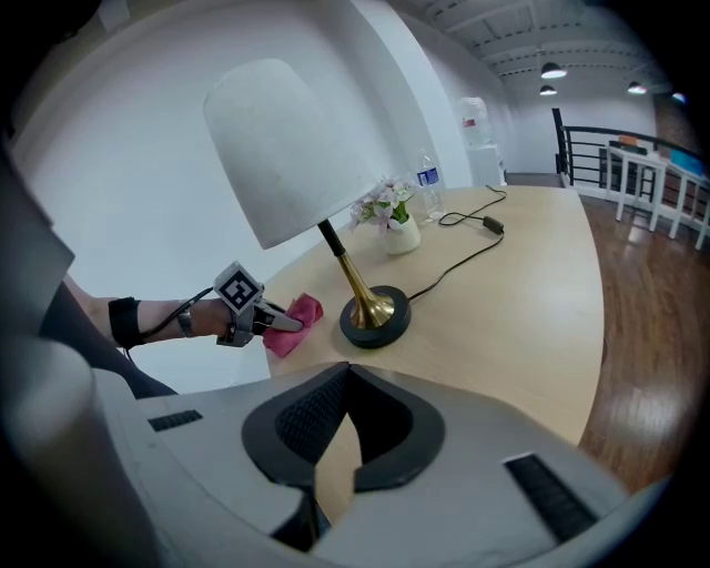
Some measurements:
**Which is closer: the point at (392, 265), the point at (391, 314)?**
The point at (391, 314).

**By what amount is the point at (399, 260) deeper than the point at (264, 180)? In cm, please. A rough figure will do. Spell it out.**
Thirty-one centimetres.

**If I'm looking through this camera, how far away is the point at (392, 263)? In cm, please. A rough figure will do. Spell it out.**
Forty-three centimetres.

